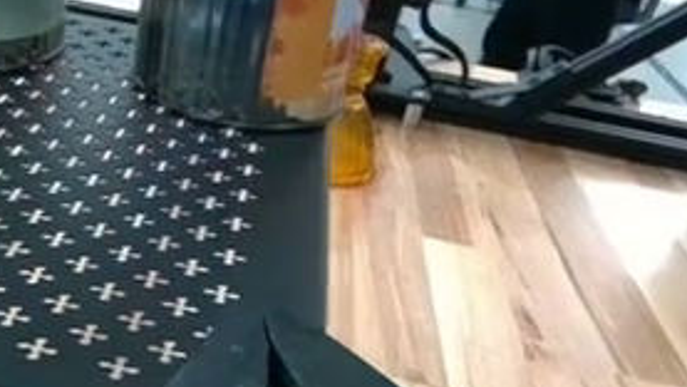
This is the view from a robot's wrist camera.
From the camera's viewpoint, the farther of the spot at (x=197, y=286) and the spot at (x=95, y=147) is the spot at (x=95, y=147).
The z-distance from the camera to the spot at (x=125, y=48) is 0.29 meters.
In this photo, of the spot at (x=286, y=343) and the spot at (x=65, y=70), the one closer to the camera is the spot at (x=286, y=343).
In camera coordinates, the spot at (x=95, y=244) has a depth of 0.18 meters.
